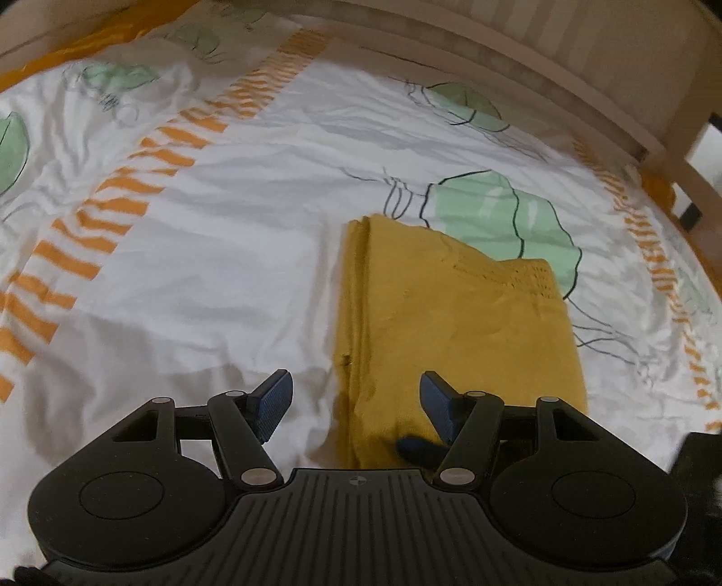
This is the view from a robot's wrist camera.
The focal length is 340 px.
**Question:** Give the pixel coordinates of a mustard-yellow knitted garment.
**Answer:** <451, 325>

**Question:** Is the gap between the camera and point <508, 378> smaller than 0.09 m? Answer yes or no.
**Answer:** no

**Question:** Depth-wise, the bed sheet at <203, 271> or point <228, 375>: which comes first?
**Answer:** Point <228, 375>.

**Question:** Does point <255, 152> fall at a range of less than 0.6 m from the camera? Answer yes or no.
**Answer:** yes

